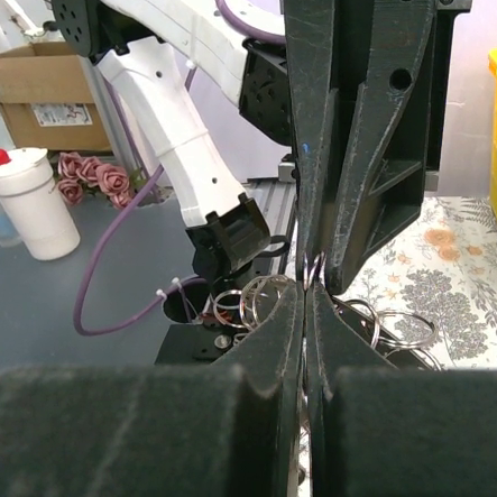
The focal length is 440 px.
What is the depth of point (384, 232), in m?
0.185
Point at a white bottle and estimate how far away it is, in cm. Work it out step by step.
Position in the image: (16, 174)
Edges: (9, 151), (50, 259)
Size in pixels = sqrt((50 - 9)^2 + (259 - 151)^2) = 116 px
True size ≈ 17.2 cm
Depth = focal length * true size / size in pixels = 440 * 17.2 / 116 = 65.2 cm
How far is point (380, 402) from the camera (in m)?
0.033
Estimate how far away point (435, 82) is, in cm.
19.8
